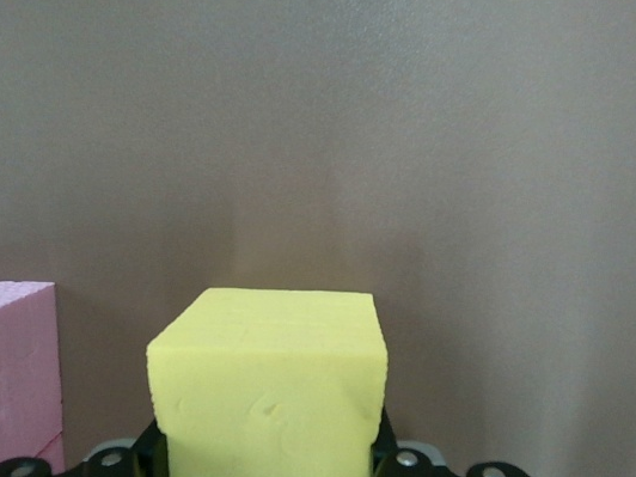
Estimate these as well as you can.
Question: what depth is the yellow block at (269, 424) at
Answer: 0.119 meters

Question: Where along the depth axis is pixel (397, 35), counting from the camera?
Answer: 0.163 meters

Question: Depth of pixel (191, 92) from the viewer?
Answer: 0.165 meters

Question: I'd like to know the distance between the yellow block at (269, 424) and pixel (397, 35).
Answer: 0.133 meters

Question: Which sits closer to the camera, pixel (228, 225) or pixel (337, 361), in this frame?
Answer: Pixel (337, 361)

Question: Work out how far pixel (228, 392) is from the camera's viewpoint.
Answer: 0.117 meters

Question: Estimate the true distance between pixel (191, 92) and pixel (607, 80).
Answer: 0.145 meters

